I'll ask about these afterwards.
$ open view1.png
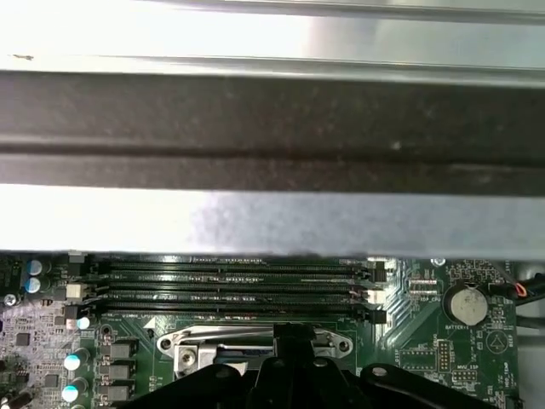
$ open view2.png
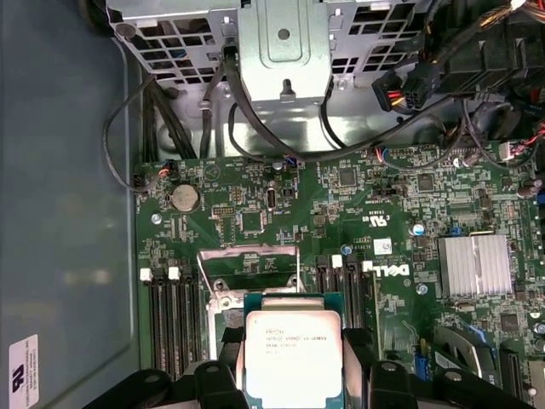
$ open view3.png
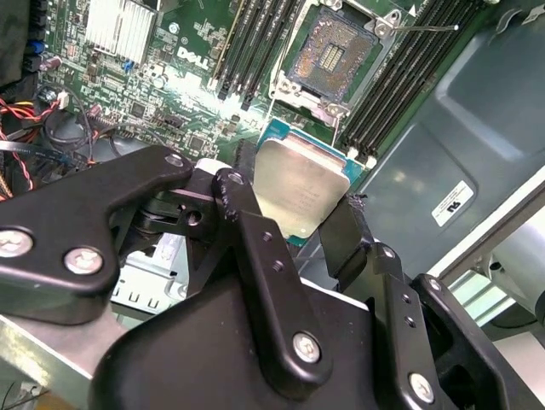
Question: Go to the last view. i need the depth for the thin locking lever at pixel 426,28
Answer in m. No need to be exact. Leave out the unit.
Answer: 0.25

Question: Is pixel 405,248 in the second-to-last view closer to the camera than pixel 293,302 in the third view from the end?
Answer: No.

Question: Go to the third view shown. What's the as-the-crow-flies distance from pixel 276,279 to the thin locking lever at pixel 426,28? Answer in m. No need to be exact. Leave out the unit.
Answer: 0.26

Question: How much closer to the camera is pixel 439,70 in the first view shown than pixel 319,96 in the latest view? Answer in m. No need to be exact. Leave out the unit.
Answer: 0.06

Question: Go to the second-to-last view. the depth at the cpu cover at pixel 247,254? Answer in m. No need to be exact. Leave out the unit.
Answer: 0.25

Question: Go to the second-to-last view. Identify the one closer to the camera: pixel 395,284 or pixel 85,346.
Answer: pixel 85,346

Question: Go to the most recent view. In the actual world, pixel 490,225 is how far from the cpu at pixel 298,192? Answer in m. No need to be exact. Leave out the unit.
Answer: 0.11

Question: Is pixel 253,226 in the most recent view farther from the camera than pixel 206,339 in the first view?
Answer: No.

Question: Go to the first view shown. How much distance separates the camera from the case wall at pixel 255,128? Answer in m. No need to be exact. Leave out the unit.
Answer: 0.03

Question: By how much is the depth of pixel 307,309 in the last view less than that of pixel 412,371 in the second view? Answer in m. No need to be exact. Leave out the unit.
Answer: 0.17

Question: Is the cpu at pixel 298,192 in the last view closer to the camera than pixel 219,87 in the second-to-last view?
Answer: Yes.

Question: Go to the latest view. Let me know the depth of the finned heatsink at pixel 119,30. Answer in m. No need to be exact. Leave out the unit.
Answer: 0.25

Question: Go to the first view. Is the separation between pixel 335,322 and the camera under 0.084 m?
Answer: No.

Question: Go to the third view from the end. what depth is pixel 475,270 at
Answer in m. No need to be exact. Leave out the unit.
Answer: 0.19

